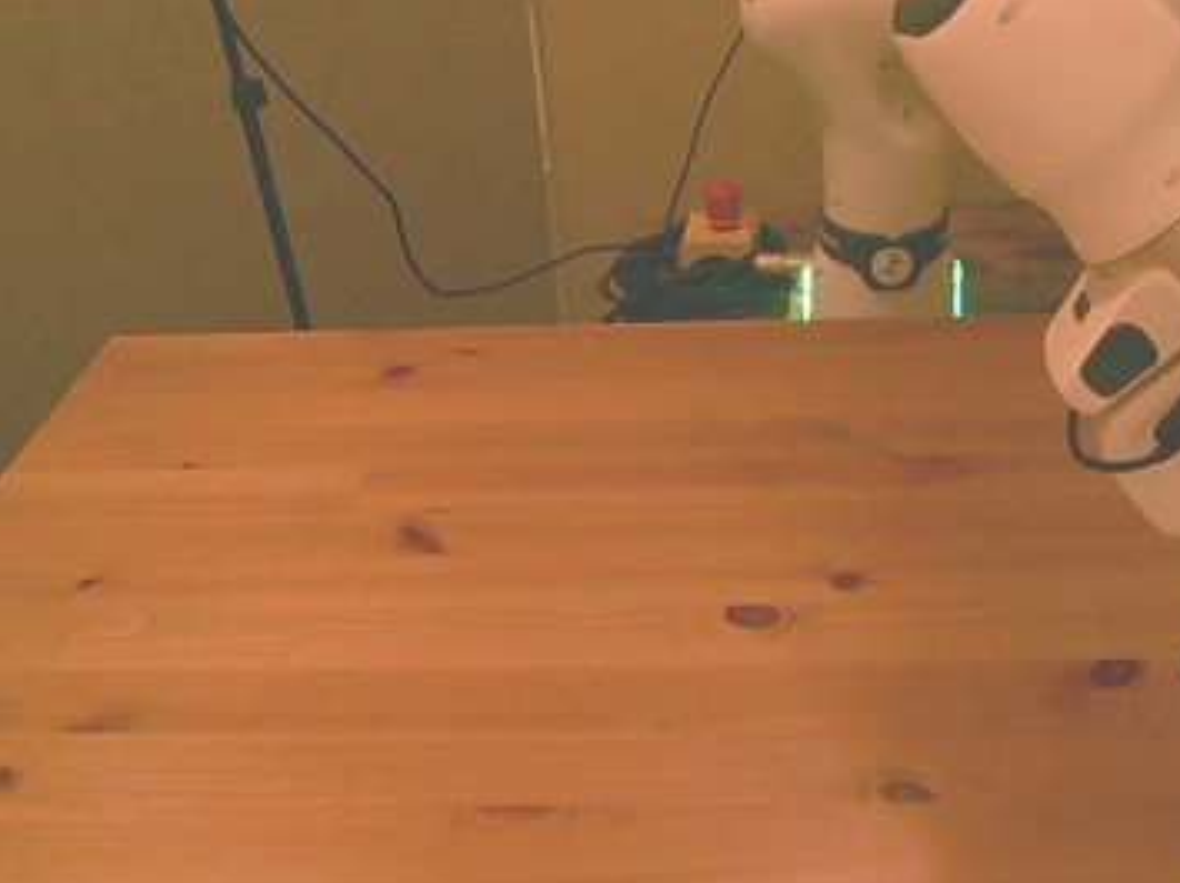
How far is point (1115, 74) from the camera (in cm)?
47.6
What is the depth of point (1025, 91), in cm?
48.2
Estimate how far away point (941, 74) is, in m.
0.497
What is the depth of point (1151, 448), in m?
0.556
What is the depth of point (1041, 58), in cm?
47.6
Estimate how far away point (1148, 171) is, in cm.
48.9
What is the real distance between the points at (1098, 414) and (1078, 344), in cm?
3.2
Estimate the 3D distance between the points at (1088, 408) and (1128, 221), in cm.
8.0
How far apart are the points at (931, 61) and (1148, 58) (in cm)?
7.7
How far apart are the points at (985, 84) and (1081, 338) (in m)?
0.116
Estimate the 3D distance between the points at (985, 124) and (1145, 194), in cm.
6.5
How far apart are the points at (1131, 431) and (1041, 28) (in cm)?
17.5
